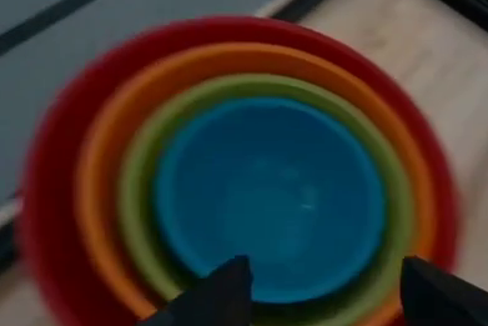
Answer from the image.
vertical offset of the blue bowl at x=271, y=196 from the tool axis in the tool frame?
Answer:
1.6 in down
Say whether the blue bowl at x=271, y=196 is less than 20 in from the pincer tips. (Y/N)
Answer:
Y
